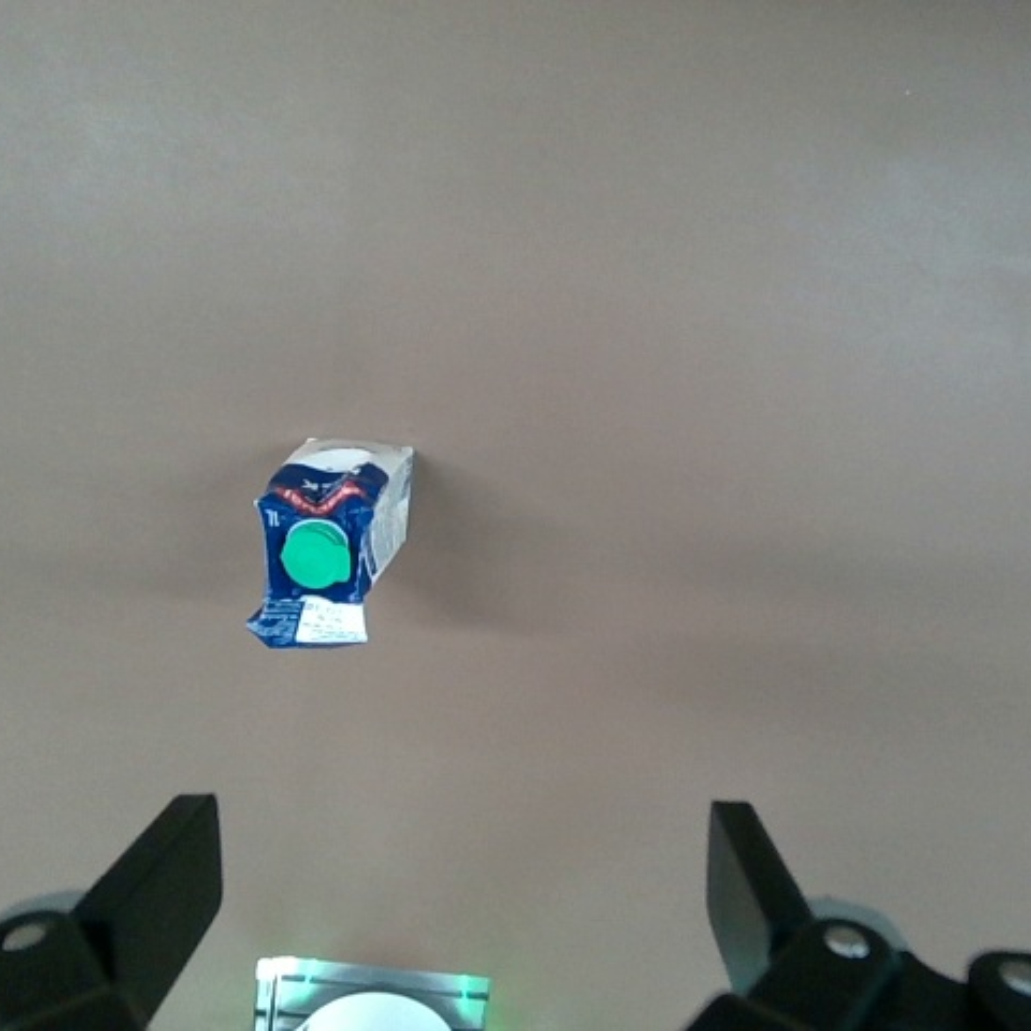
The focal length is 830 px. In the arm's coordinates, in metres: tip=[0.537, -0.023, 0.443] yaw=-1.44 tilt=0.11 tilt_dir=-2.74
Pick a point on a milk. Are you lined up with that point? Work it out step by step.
Milk: pixel (329, 548)
Going straight down, the gripper lands at: (487, 469)
Gap right in the picture ≈ -0.077 m
Gap up in the picture ≈ -0.008 m
Picture right, in the arm's axes = (cos(yaw), sin(yaw)) = (cos(-1.44), sin(-1.44)) = (0.130, -0.991)
Picture up, in the arm's axes = (-sin(yaw), cos(yaw)) = (0.991, 0.130)
Move = gap right × picture right + gap up × picture up = -0.077 × (0.130, -0.991) + (-0.008) × (0.991, 0.130) = (-0.018, 0.075) m
New position = tip + move = (0.537, -0.023) + (-0.018, 0.075) = (0.519, 0.052) m
Length of the move = √((-0.018)² + 0.075²) = 0.077 m
Lined up (within 0.02 m)? 0.077 ≥ 0.02, so no
